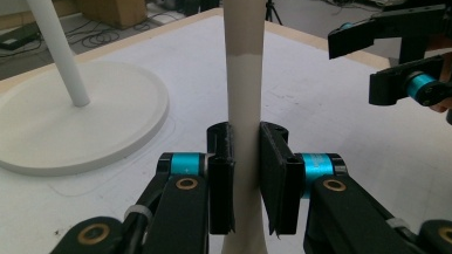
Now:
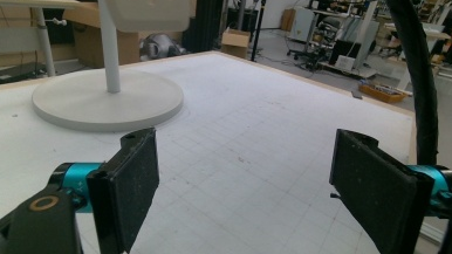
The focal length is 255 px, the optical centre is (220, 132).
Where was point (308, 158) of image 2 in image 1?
hidden
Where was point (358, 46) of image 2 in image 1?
out of view
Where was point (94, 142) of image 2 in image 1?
[49, 195]
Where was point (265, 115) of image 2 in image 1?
[272, 120]
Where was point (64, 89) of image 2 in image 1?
[21, 107]
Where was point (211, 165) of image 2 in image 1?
hidden
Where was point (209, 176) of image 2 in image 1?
hidden
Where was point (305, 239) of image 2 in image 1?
out of view
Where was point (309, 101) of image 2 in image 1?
[332, 87]
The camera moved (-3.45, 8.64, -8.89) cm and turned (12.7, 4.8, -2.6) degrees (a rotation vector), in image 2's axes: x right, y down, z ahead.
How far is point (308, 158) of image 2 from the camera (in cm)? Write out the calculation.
Same point in image 1: hidden, so can't triangulate
Depth ≈ 31.6 cm
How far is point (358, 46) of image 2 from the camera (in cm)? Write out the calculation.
Same point in image 1: out of view, so can't triangulate
Depth ≈ 323.4 cm
